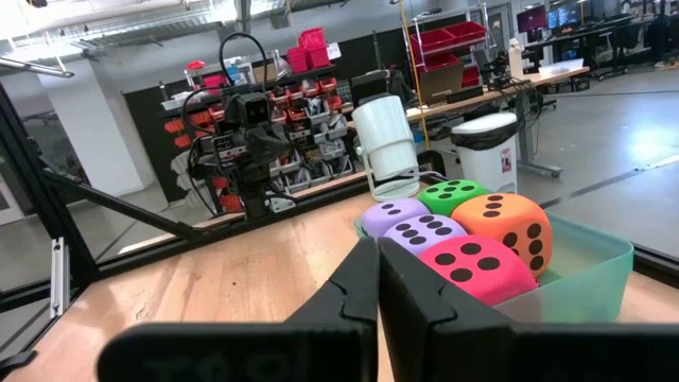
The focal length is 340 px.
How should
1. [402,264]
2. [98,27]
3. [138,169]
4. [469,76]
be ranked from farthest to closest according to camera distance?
[138,169] > [98,27] > [469,76] > [402,264]

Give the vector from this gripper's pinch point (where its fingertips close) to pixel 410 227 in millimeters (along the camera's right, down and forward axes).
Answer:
(63, 18, 265)

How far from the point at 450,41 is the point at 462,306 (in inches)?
177.12

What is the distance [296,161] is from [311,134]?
21.2 centimetres

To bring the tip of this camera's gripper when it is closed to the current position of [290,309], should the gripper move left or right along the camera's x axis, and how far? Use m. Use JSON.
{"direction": "left", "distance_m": 0.077}

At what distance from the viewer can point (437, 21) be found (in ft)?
15.51

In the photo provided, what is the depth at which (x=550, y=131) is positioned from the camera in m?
3.69

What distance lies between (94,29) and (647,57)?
742.3cm

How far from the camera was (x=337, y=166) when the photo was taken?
2.40 meters

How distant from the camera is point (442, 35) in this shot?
13.221 ft

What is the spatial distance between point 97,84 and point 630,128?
6.00 meters

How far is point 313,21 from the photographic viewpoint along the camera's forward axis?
4.64m

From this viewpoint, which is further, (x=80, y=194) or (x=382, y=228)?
(x=80, y=194)

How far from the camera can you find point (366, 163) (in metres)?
0.71

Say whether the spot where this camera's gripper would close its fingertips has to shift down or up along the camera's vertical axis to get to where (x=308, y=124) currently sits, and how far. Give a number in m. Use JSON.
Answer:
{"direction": "up", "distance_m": 0.472}

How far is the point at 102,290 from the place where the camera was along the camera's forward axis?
63.8cm

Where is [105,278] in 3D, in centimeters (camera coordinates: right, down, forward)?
(-48.2, 17.1, 69.1)

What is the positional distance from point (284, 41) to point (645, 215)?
4285 mm

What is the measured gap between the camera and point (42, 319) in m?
0.61

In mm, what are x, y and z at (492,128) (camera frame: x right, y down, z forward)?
(964, -419, 2200)

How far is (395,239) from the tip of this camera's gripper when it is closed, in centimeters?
25.8

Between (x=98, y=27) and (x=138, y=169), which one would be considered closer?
(x=98, y=27)

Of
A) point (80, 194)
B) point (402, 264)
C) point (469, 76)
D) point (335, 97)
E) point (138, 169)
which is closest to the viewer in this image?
point (402, 264)

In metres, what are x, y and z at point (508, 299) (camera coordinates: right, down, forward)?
(0.123, 0.078, 0.254)

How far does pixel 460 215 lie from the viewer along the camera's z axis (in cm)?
37.7

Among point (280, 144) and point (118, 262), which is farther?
point (118, 262)

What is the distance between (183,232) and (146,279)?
0.394 feet
